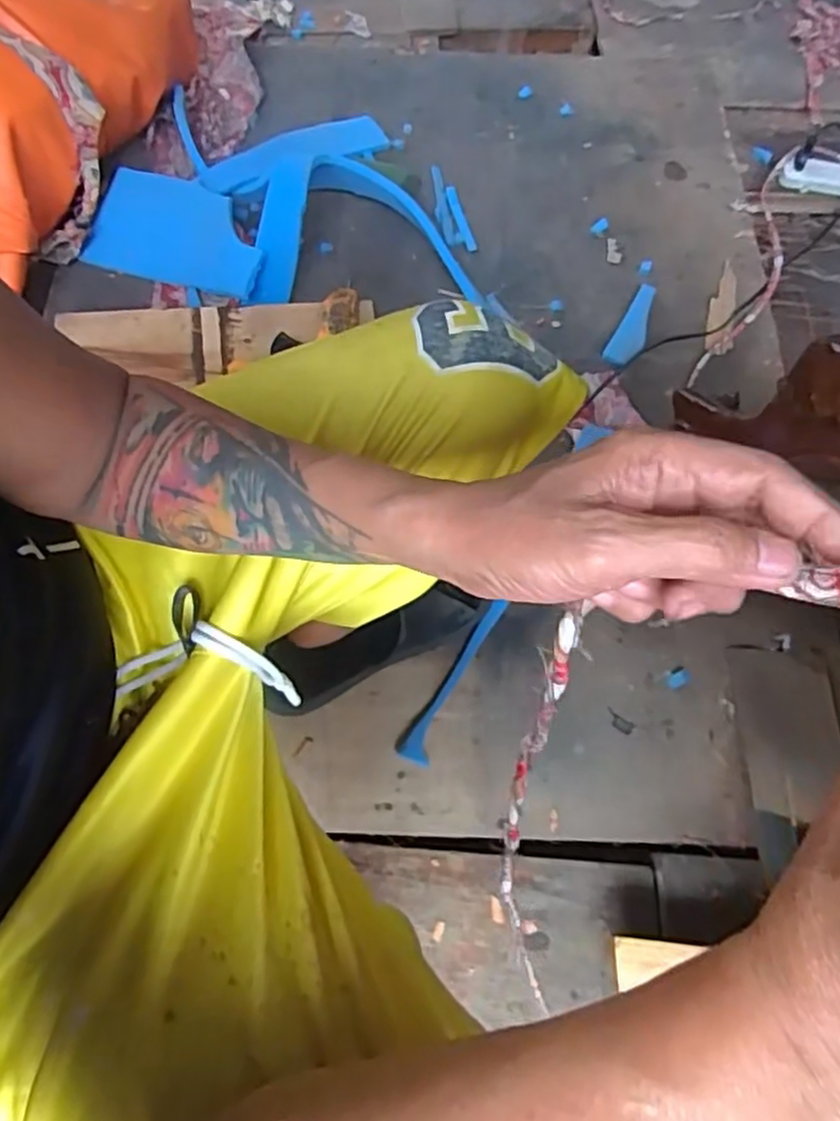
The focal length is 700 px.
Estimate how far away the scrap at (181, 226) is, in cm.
96.8
